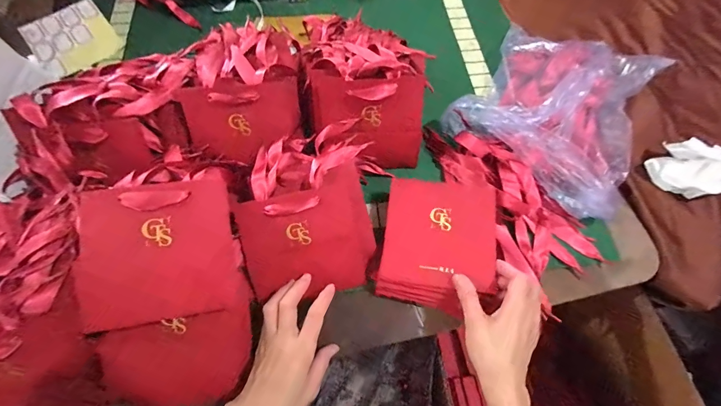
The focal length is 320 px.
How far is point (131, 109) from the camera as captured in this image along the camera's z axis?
0.40 meters

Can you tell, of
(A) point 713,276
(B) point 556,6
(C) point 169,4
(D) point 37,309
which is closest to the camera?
(D) point 37,309

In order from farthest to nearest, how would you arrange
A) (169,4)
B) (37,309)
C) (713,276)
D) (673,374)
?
(169,4)
(673,374)
(713,276)
(37,309)

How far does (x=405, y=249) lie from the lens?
1.349 ft

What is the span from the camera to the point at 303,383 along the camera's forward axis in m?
0.34

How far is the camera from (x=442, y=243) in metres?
0.41

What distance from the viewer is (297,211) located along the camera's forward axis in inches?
15.51

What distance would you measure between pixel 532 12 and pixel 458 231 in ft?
2.21

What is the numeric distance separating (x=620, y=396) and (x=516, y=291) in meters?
0.45

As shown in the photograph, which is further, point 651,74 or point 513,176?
point 651,74

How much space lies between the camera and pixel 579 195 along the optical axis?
1.417 ft

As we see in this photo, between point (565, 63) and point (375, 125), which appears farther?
point (565, 63)

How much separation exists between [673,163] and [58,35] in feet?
3.47

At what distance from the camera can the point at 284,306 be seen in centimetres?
35.9

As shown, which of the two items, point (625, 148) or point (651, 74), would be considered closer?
point (625, 148)

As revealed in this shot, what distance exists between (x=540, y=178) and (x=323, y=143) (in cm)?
29.9

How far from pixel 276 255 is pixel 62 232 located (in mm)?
230

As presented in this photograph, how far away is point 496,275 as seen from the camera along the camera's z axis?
1.294 ft

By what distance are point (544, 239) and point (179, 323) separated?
47.2cm

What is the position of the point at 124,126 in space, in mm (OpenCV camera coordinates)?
(-291, -94, 394)

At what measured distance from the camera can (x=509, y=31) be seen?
1.933 feet

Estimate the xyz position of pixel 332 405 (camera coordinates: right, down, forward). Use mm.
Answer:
(-37, 271, 430)

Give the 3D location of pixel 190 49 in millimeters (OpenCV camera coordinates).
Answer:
(-248, -225, 468)
